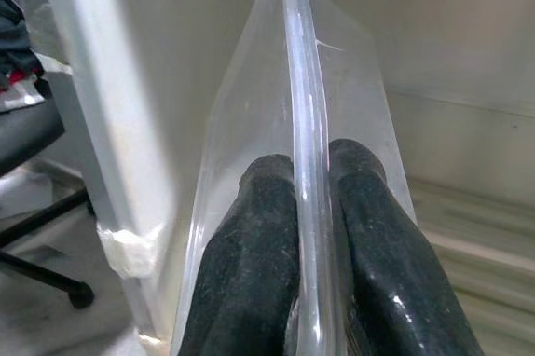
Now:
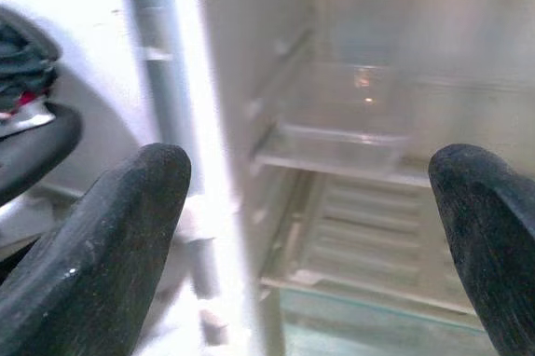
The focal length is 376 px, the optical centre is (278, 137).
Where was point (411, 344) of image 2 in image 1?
out of view
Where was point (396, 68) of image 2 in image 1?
[404, 81]
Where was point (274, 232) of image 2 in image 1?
hidden
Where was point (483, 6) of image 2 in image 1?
[514, 16]
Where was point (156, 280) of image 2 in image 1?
on the gripper
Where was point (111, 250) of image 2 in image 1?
on the gripper
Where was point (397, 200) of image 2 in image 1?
hidden
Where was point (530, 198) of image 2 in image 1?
on the gripper
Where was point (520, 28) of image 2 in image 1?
out of view
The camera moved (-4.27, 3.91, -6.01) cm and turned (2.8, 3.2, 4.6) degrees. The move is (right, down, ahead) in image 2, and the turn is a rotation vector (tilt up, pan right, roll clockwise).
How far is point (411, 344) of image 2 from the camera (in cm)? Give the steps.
Same point in image 1: out of view, so can't triangulate
Estimated depth ≈ 44.1 cm
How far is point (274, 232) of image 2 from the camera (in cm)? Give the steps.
Same point in image 1: hidden, so can't triangulate
Estimated depth ≈ 46.9 cm
